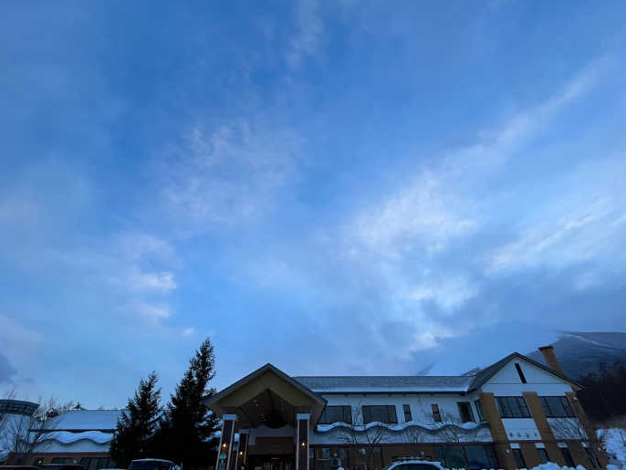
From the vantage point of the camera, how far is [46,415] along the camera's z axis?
1389 inches

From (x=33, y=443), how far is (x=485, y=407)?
1639 inches

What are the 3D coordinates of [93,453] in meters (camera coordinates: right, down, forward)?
(-20.72, 20.86, 32.50)

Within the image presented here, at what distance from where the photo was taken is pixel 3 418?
32.9 meters

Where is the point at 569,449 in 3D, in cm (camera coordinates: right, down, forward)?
(2199, 1856, 2918)

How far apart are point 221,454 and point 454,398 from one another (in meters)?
22.7

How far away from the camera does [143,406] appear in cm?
2915

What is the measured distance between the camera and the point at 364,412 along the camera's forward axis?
102ft

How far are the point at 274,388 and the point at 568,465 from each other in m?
26.9

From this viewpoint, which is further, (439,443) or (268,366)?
(439,443)

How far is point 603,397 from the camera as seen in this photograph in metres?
73.5

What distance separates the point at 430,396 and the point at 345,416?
830cm

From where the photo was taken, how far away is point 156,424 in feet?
95.1

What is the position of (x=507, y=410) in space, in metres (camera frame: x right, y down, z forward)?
(17.38, 15.85, 30.61)

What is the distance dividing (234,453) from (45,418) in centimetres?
2596

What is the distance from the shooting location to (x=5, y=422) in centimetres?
3287

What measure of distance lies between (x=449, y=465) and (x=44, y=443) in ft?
121

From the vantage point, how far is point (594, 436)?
29754 millimetres

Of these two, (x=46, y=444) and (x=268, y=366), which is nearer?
(x=268, y=366)

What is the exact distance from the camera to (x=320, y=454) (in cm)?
2818
